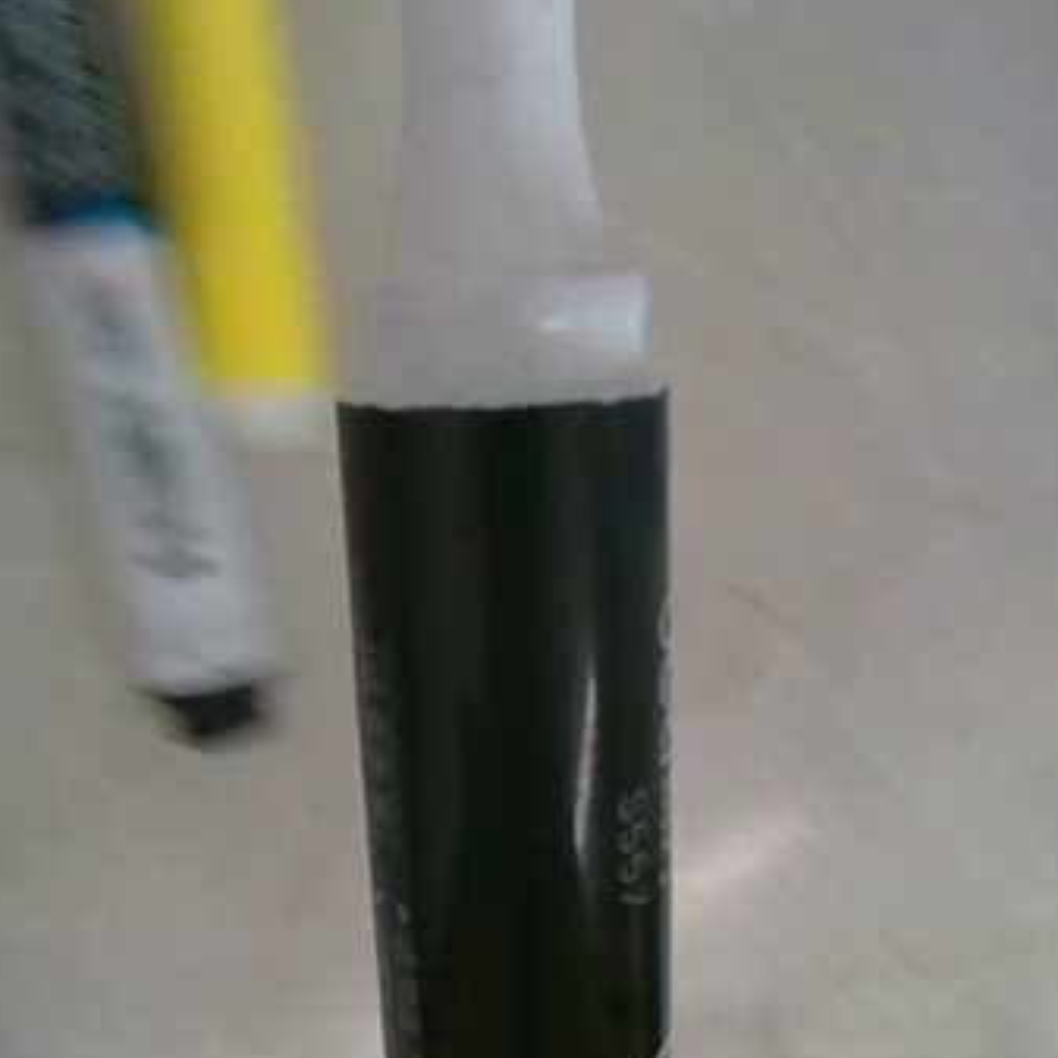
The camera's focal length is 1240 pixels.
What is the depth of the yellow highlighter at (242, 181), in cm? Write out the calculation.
Actual span ~ 1.8 cm
Edges: (160, 192), (304, 174)
Span in the image = sqrt((304 - 160)**2 + (192 - 174)**2) = 145 px
Distance = focal length * actual span / span in the image = 1240 * 1.8 / 145 = 15.4 cm
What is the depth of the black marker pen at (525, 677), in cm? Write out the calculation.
Actual span ~ 1.4 cm
Edges: (358, 681), (665, 674)
Span in the image = sqrt((665 - 358)**2 + (681 - 674)**2) = 307 px
Distance = focal length * actual span / span in the image = 1240 * 1.4 / 307 = 5.7 cm
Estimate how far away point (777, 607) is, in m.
0.200
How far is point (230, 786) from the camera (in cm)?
17.3
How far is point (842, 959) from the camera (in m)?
0.216
